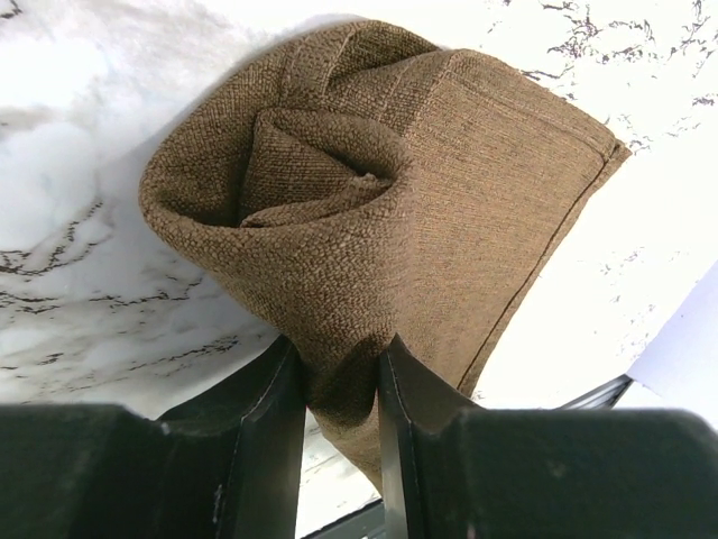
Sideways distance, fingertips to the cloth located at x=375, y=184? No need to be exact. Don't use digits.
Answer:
nine millimetres to the right
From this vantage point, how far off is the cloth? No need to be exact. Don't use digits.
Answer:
one hundred one millimetres
